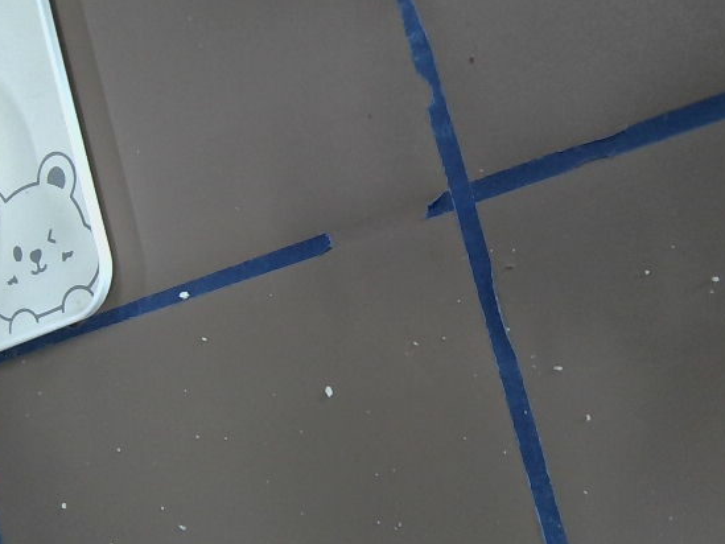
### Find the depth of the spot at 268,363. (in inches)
13.1 in

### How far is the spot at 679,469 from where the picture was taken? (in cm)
24.7 cm

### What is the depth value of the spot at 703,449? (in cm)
24.3 cm

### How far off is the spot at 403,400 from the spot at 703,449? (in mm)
129 mm

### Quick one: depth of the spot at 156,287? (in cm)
36.5 cm

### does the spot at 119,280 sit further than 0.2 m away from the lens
yes

